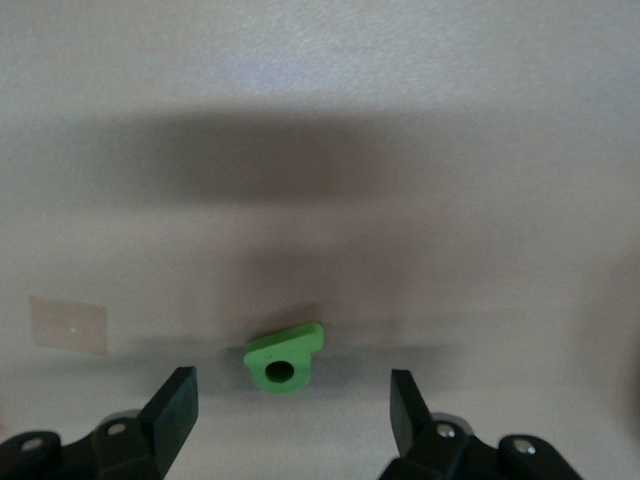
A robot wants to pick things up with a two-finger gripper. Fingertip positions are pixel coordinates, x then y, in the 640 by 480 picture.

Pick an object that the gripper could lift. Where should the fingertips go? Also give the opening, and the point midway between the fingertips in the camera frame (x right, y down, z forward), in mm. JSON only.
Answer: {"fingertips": [[218, 397], [370, 308]], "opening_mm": 76, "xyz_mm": [-13, 46, 156]}

